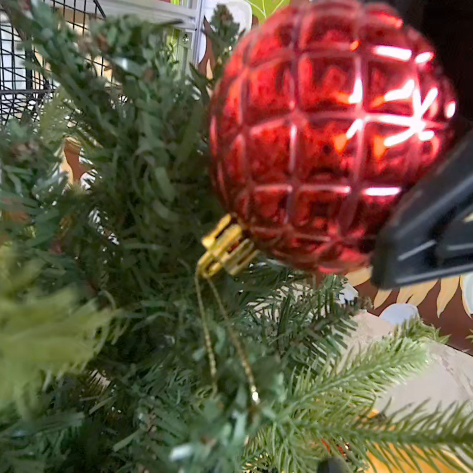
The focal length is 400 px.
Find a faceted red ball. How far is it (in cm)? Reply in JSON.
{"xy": [332, 99], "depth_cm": 6.7}
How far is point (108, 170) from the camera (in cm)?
10.8
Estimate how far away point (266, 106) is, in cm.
7.1
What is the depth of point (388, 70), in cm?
6.8
